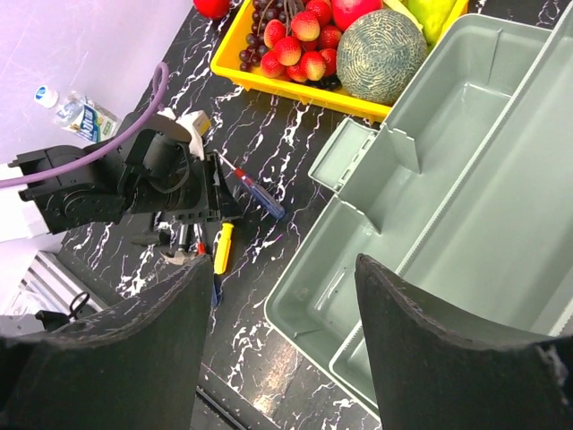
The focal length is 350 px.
<question>Tell me how far into the scene the spot at pixel <434, 158> sits, measured from the camera. I need it in centimetres.</question>
<answer>47.9</answer>
<question>i need the depth for the spot at pixel <192, 279>
I need it in centimetres.</question>
<answer>11.4</answer>
<question>Tell me the distance between the spot at pixel <104, 85> and the spot at pixel <434, 158>. I need it in centimetres.</question>
<answer>67.6</answer>
<question>camera distance: the spot at pixel <104, 85> less than the spot at pixel <238, 265>? (Y/N)</question>
<answer>N</answer>
<question>depth check: the spot at pixel <268, 351> beyond the spot at pixel <392, 109>? (Y/N)</question>
<answer>Y</answer>
<question>In this picture, how far from the camera is the spot at pixel <407, 326> (centimetres)?</question>
<answer>8.4</answer>
<question>In three-dimensional space, how far apart are the spot at pixel <392, 109> and the spot at pixel <238, 265> (centimetres)?</question>
<answer>32.4</answer>
<question>Please compute the straight-line distance between the spot at pixel <192, 279> and the spot at pixel <407, 326>. I need it in centimetres.</question>
<answer>6.8</answer>
